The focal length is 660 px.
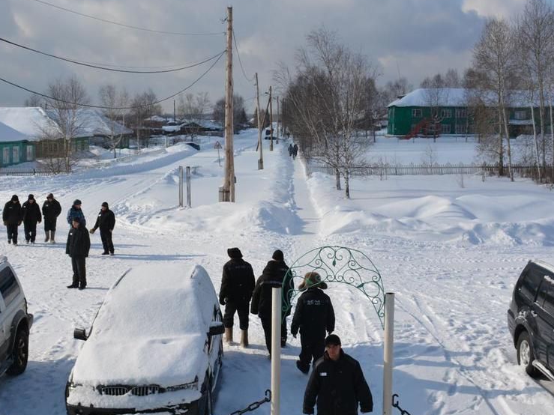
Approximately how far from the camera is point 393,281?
15.0 meters

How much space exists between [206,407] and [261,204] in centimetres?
1677

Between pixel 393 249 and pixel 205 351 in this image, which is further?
pixel 393 249

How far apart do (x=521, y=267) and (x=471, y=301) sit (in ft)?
13.9

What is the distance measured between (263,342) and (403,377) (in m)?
2.54

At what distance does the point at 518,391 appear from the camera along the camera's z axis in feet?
28.4

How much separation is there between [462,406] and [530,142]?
4913cm

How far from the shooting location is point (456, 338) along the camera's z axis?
10801mm

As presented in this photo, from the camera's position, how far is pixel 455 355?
32.9 ft

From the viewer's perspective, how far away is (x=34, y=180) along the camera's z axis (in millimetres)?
39110

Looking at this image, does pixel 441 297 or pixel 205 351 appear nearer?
pixel 205 351

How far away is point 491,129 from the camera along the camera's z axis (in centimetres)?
4628

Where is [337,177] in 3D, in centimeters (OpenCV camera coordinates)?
(315, -158, 3466)

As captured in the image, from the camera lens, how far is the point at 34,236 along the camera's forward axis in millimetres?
19937

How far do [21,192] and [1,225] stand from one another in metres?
11.0

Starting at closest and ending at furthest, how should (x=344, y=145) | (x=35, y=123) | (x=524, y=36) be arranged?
(x=344, y=145) < (x=524, y=36) < (x=35, y=123)

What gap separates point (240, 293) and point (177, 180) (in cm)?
3100

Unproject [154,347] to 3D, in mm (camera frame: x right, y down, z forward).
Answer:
(-1400, 1602, 7533)

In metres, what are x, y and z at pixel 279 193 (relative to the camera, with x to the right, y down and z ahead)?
(0.10, -0.69, 33.04)

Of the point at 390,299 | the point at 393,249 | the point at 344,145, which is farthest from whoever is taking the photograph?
the point at 344,145

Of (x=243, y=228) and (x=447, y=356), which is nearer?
(x=447, y=356)

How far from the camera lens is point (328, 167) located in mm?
42017

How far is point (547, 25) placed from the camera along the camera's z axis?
3927cm
